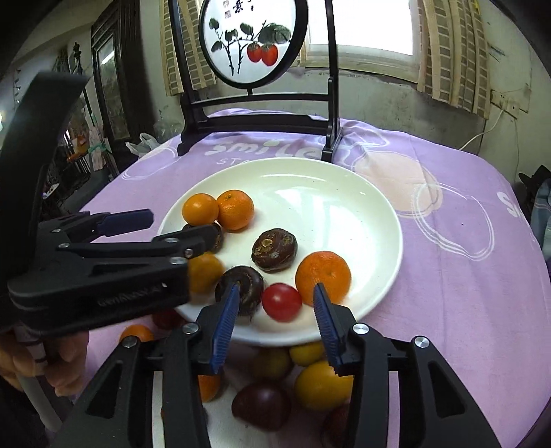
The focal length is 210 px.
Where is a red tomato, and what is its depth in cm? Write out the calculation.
Location: (282, 302)
Endpoints: (263, 293), (299, 311)
Span in the image = √((299 − 263)² + (311 − 293)²) = 40 px
Actual span ≈ 3.0 cm
Depth = focal length × actual span / span in the image = 210 × 3.0 / 40 = 15.8 cm
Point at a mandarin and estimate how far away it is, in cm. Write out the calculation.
Location: (324, 266)
Endpoints: (295, 280), (351, 275)
Span in the image = √((351 − 295)² + (280 − 275)²) = 56 px
Actual span ≈ 4.3 cm
Depth = focal length × actual span / span in the image = 210 × 4.3 / 56 = 16.1 cm
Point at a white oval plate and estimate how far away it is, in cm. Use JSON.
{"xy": [328, 206], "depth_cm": 25.1}
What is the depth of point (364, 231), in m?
0.217
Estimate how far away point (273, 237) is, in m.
0.193
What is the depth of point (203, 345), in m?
0.070
